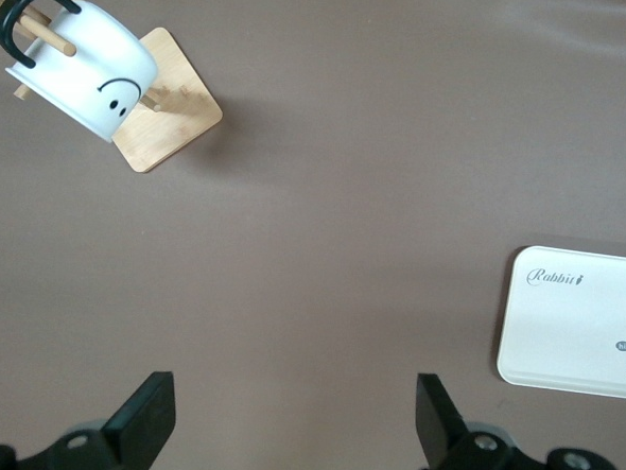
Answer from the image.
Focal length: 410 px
| hand lateral shift for the black handle | 0.222m to the left |
| in-hand camera vertical offset from the tool axis to the black handle | 0.218m up |
| gripper advance to level with the black handle | 0.158m |
